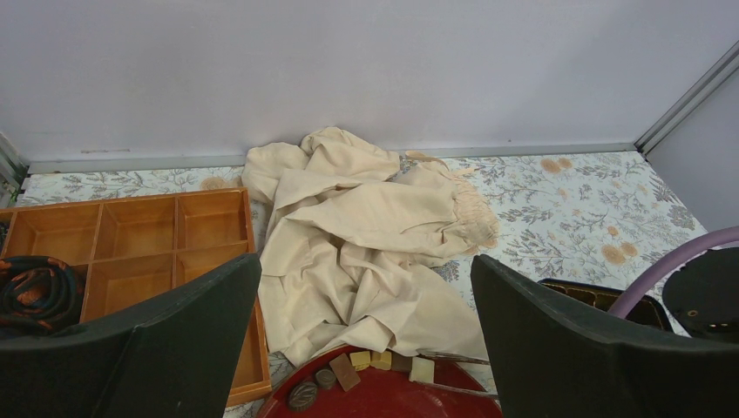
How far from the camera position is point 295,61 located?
50.3 cm

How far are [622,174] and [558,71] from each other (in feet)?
0.935

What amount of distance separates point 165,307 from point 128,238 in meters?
0.469

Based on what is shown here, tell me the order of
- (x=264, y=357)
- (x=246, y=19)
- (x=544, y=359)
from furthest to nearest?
(x=246, y=19), (x=264, y=357), (x=544, y=359)

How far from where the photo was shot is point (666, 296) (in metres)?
0.214

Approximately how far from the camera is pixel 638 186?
736 mm

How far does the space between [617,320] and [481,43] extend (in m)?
0.544

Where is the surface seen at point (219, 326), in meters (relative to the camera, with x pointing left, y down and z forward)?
(0.045, 0.033, 0.110)

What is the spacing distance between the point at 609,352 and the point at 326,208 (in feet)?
1.378

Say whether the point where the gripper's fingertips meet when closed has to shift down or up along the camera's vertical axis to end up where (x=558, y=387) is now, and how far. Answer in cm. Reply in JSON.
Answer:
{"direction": "down", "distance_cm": 2.0}

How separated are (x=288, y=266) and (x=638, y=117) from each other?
2.577ft

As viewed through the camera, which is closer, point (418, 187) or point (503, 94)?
point (418, 187)

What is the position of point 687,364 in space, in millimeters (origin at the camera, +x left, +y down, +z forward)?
(-42, 20, 49)

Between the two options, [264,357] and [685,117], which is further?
[685,117]

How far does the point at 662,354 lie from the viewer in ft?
0.175

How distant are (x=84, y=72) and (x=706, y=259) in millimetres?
623

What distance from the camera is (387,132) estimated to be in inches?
25.58

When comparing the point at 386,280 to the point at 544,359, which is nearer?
the point at 544,359

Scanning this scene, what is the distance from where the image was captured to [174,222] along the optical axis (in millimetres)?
470

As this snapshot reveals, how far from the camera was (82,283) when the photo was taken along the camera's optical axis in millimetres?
389

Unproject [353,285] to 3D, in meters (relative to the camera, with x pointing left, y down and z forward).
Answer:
(0.023, 0.090, 0.469)

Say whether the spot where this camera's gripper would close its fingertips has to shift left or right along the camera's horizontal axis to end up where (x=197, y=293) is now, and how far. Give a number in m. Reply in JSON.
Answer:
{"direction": "left", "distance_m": 0.044}

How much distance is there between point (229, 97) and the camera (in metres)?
0.524

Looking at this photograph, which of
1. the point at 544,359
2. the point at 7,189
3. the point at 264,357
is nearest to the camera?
the point at 544,359

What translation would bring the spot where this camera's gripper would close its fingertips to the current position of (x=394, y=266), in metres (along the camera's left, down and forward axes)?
(-0.031, 0.049, 0.326)

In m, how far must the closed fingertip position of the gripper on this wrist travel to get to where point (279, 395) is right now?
0.303

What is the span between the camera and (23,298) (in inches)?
13.71
